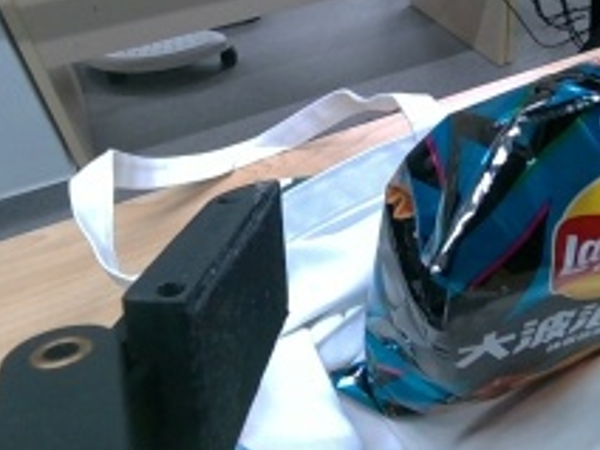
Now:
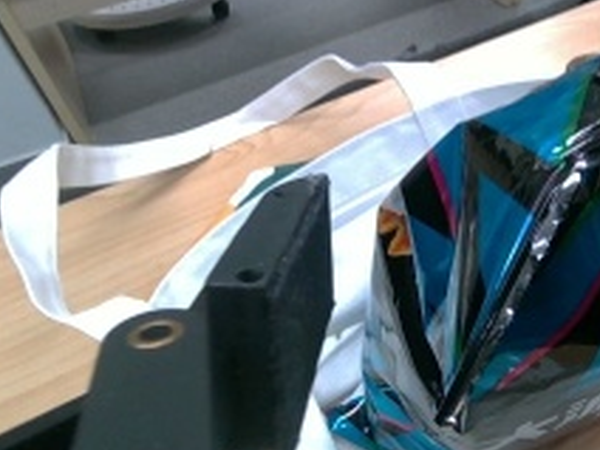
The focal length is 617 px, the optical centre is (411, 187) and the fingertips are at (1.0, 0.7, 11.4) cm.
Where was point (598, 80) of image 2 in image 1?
[543, 84]
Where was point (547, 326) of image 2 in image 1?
[500, 242]
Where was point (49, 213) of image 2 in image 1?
[107, 206]
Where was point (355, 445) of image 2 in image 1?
[355, 400]
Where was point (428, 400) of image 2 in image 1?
[425, 325]
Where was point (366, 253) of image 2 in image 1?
[372, 241]
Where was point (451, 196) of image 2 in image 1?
[441, 161]
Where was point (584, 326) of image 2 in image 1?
[526, 251]
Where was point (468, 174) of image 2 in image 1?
[452, 143]
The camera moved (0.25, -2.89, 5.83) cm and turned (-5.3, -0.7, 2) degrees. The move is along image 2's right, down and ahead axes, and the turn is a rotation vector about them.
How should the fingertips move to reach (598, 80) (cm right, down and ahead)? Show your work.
In image 1: (543, 84)
Lens distortion: small
With the camera's turn undone = (543, 84) rotated by (5.3, 0.7, -2) degrees = (549, 19)
Disparity in y = 19 - 80 = -61 px
Pixels from centre = 19 - 187 = -168 px
Depth = (focal length * move down - pixels from centre * move ahead) / disparity = (617 * (-2.89) - (-168) * 5.83) / (-61) = (-1783.13 - (-979.44)) / (-61) = -803.69 / (-61) = 13.2 cm
Right of the camera = (x - centre x) * depth / focal length = (598 - 411) * 13.2 / 617 = 4.0 cm
Down from the camera = (y - centre y) * depth / focal length = (80 - 187) * 13.2 / 617 = -2.3 cm
Offset = (right, down, depth) - fingertips = (4.0, -2.3, 13.2) - (1.0, 0.7, 11.4) = (3.0, -3.0, 1.8) cm
Is that point where the fingertips would close? no
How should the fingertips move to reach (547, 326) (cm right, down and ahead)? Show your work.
In image 1: (500, 242)
Lens distortion: small
With the camera's turn undone = (500, 242) rotated by (5.3, 0.7, -2) degrees = (508, 182)
Disparity in y = 182 - 326 = -144 px
Pixels from centre = 182 - 187 = -5 px
Depth = (focal length * move down - pixels from centre * move ahead) / disparity = (617 * (-2.89) - (-5) * 5.83) / (-144) = (-1783.13 - (-29.15)) / (-144) = -1753.98 / (-144) = 12.2 cm
Right of the camera = (x - centre x) * depth / focal length = (547 - 411) * 12.2 / 617 = 2.7 cm
Down from the camera = (y - centre y) * depth / focal length = (326 - 187) * 12.2 / 617 = 2.7 cm
Offset = (right, down, depth) - fingertips = (2.7, 2.7, 12.2) - (1.0, 0.7, 11.4) = (1.7, 2.0, 0.8) cm
Is that point where the fingertips would close? no
